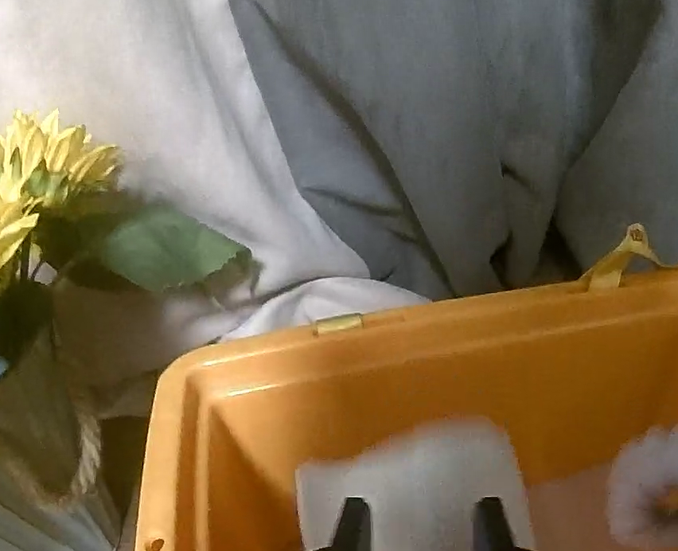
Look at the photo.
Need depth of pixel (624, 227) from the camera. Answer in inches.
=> 12.2 inches
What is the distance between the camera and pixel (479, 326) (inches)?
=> 8.2 inches
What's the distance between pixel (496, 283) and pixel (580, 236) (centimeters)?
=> 7.5 centimeters
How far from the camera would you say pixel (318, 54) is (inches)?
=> 11.4 inches
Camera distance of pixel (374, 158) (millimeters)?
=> 350 millimeters
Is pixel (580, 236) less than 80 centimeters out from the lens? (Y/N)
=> Y
